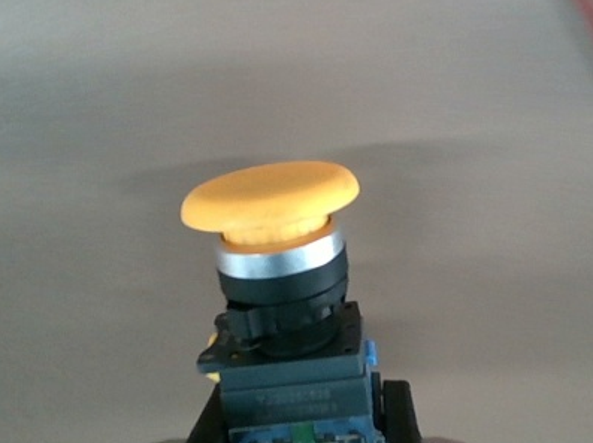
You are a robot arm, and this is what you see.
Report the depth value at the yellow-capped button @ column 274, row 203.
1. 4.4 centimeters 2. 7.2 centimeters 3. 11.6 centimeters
3. 11.6 centimeters
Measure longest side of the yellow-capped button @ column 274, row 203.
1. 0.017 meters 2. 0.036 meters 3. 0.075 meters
2. 0.036 meters
